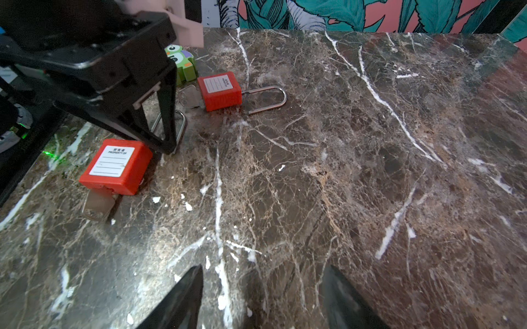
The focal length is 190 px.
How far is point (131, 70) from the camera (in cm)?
10.4
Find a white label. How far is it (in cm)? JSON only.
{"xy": [216, 84], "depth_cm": 22.6}
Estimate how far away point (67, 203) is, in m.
0.166
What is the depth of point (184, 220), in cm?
16.2
